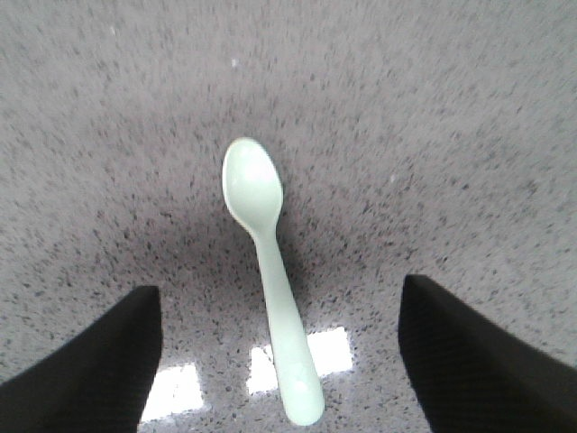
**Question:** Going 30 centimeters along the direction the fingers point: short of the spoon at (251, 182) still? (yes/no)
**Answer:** no

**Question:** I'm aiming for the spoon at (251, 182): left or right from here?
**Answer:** left

